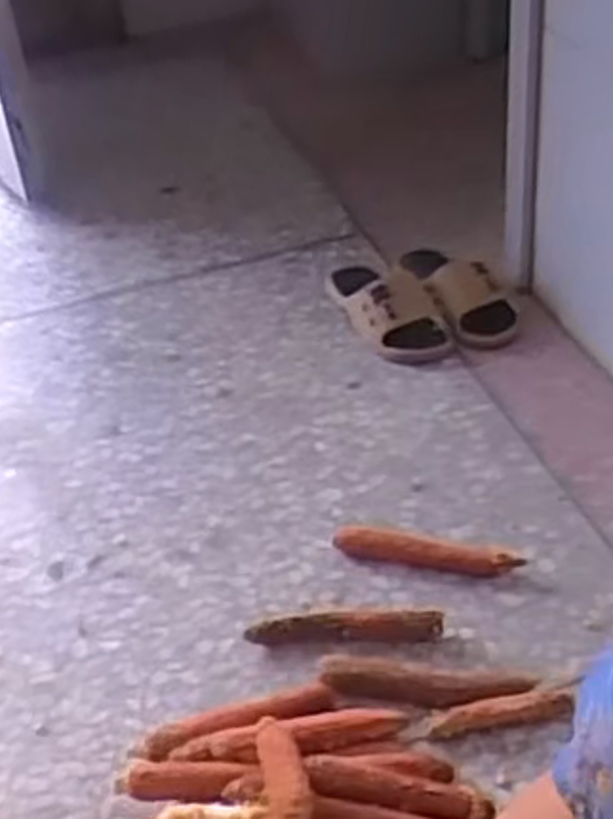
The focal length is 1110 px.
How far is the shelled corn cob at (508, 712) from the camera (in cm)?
108.1
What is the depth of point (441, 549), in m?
1.26
